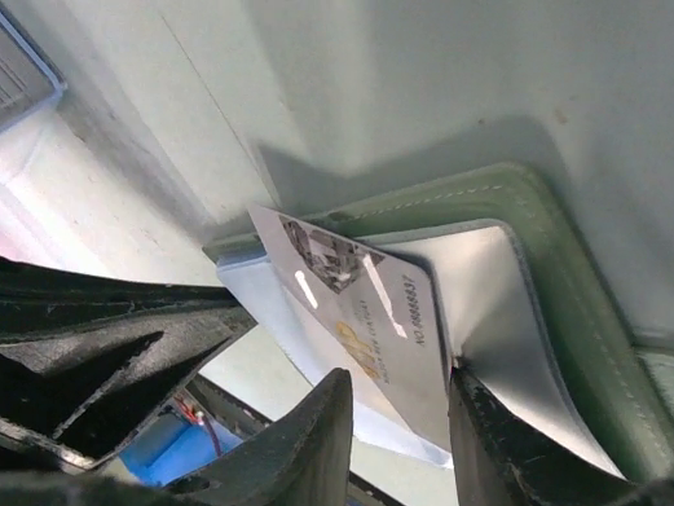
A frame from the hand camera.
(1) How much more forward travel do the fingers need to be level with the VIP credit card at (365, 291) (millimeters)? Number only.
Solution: 9
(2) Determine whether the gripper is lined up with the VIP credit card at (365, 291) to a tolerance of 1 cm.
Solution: no
